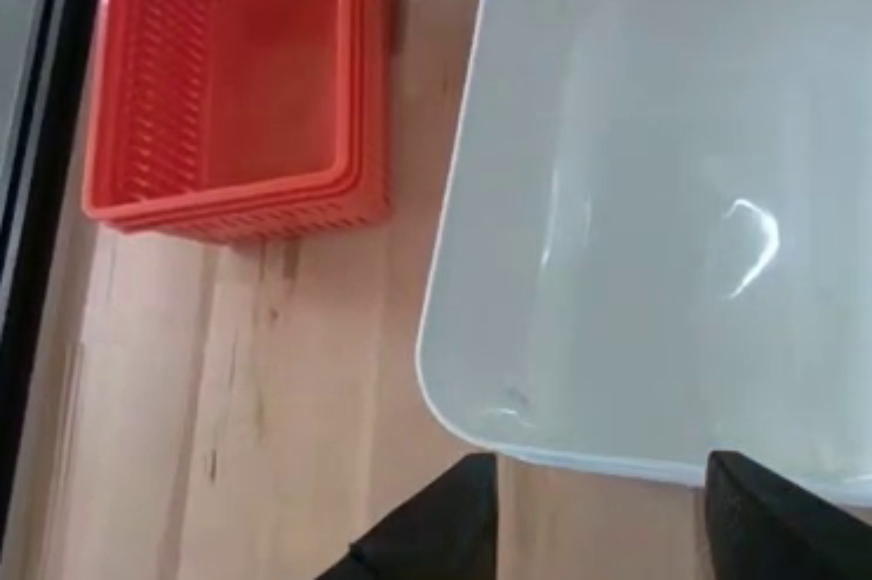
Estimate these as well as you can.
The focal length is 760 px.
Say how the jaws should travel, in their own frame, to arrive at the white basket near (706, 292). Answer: 2.2 inches to the right, 1.0 inches down, 8.1 inches forward
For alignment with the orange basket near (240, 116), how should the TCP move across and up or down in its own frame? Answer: 6.3 inches to the left, 1.6 inches up
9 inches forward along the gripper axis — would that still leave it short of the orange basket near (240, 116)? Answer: yes
